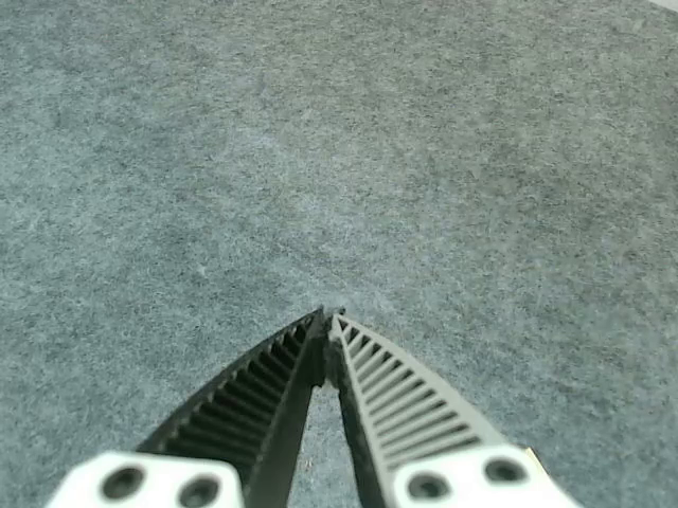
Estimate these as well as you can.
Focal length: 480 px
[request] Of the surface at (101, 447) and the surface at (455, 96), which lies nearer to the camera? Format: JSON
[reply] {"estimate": "surface at (101, 447)"}
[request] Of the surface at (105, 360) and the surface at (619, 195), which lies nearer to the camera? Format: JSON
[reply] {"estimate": "surface at (105, 360)"}
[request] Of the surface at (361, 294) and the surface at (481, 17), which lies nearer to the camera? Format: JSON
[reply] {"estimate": "surface at (361, 294)"}
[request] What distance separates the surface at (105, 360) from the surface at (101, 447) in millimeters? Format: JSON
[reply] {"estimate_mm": 36}
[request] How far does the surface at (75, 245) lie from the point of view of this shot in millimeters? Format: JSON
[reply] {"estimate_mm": 232}
